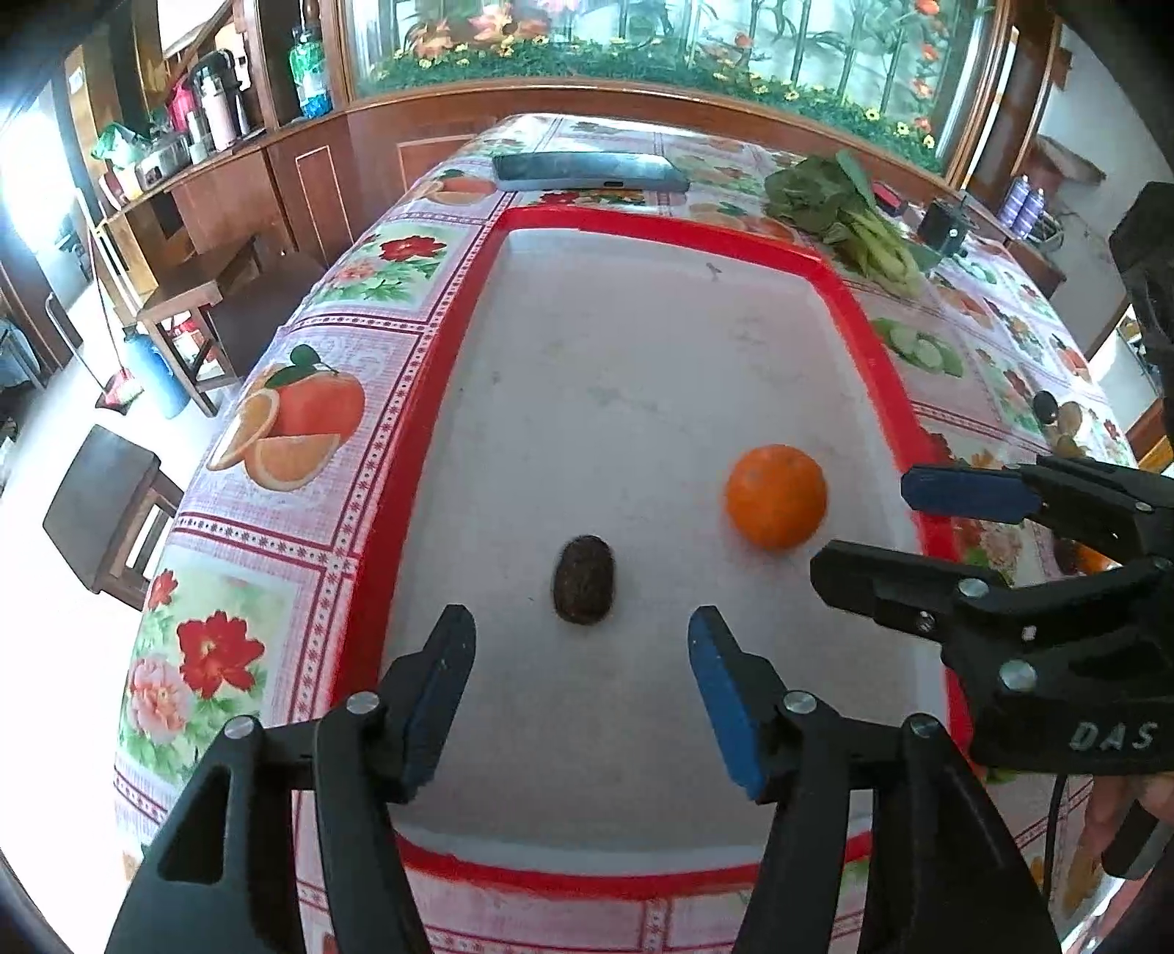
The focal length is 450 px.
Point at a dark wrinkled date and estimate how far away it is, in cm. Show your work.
Location: (582, 579)
Endpoints: (583, 535), (583, 625)
Size in the image = 625 − 535 = 90 px
Real size ≈ 2.7 cm
Distance from the camera = focal length × real size ÷ size in the image = 450 × 2.7 ÷ 90 = 13.5 cm
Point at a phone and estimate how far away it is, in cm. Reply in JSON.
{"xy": [591, 172], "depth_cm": 30.5}
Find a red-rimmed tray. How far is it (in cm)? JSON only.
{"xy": [456, 323], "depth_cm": 17.7}
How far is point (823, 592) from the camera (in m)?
0.107
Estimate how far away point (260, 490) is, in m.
0.149
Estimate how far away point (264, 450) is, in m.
0.157
